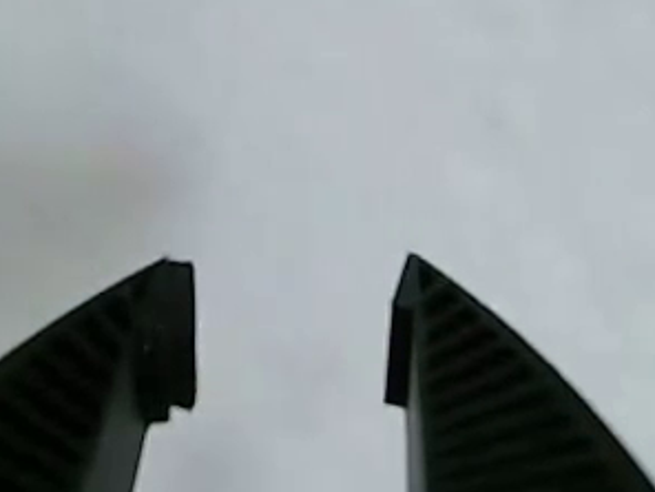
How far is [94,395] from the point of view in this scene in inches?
4.16

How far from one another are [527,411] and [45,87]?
0.383ft

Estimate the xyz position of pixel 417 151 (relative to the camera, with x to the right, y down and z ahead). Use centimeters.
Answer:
(1.6, -1.7, 18.0)

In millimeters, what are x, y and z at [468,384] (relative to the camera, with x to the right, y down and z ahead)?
(15, 14, 109)

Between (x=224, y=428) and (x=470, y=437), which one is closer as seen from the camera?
(x=470, y=437)

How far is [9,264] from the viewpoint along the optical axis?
0.189m

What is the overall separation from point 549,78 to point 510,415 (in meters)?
0.089

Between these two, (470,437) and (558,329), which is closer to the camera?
(470,437)

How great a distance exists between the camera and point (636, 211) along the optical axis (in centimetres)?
18.0

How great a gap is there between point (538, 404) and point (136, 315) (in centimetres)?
4.7

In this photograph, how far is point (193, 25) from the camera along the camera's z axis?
180mm

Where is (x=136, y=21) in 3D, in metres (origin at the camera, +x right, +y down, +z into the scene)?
(-0.035, -0.042, 0.181)

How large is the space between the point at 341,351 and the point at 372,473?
0.023 metres

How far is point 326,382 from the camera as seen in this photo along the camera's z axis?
7.40 inches

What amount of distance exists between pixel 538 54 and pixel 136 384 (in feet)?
0.323

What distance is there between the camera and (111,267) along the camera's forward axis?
188mm

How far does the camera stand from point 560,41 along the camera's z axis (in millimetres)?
177

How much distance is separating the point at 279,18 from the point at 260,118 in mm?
19

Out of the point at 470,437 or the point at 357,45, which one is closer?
the point at 470,437

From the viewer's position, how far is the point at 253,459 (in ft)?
0.626

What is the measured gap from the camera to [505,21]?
0.579ft
